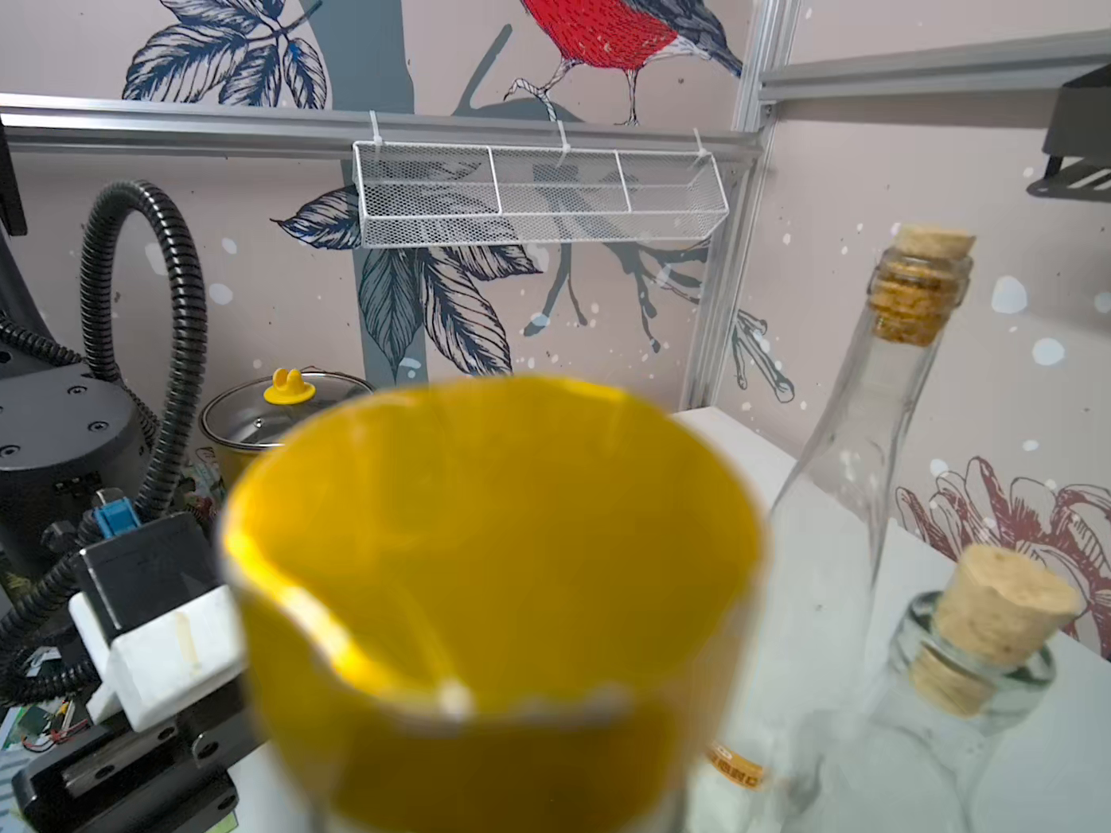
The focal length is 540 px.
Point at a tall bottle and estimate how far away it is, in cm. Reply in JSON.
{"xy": [802, 667], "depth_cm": 24.9}
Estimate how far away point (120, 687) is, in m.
0.132
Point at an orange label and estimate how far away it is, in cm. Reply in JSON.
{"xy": [743, 770], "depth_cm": 27.9}
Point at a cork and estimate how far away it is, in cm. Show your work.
Location: (1003, 605)
Opposite edges: (981, 659), (1033, 560)
Size in the image = √((1033 − 981)² + (659 − 560)²) = 112 px
Actual size ≈ 2.5 cm
Depth = focal length × actual size ÷ size in the image = 540 × 2.5 ÷ 112 = 12.1 cm
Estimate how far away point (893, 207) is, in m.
0.601
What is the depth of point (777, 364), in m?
0.779
